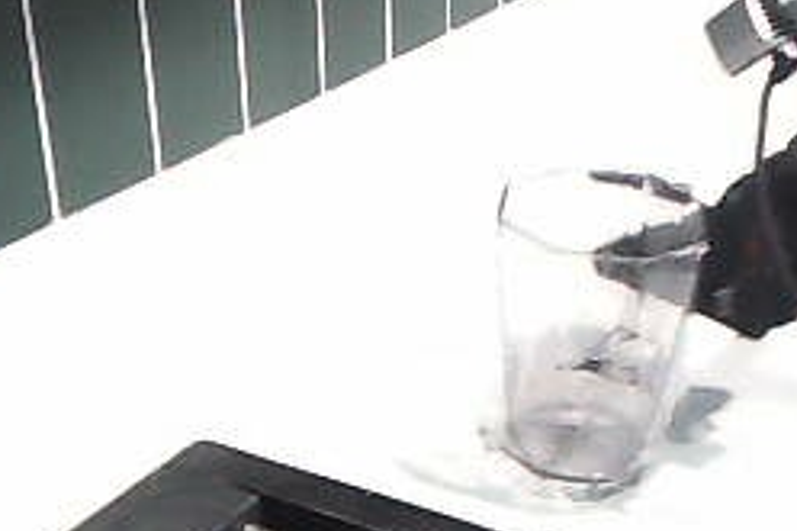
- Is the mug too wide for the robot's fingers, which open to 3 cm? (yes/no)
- Yes
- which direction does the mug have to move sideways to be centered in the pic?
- Left
